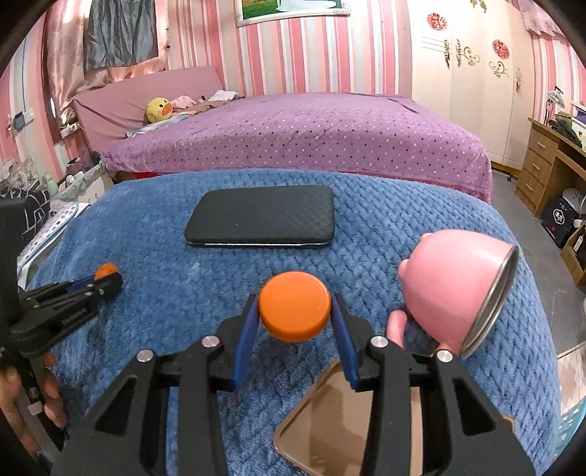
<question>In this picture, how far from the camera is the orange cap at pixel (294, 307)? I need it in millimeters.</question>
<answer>The camera is 110mm from the orange cap at pixel (294, 307).</answer>
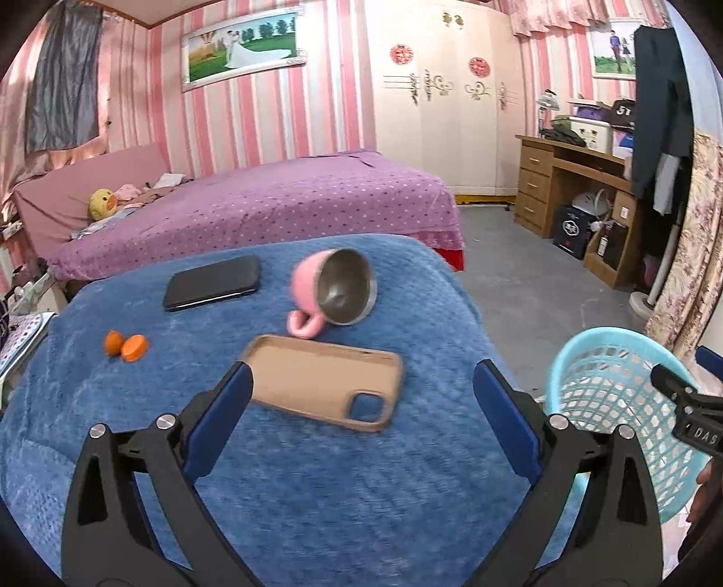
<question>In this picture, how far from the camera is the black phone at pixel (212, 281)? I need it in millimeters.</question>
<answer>The camera is 359mm from the black phone at pixel (212, 281).</answer>
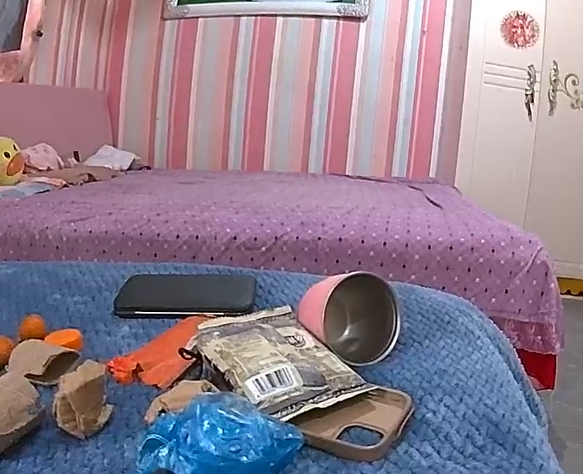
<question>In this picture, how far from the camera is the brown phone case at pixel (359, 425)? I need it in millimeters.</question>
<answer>The camera is 307mm from the brown phone case at pixel (359, 425).</answer>
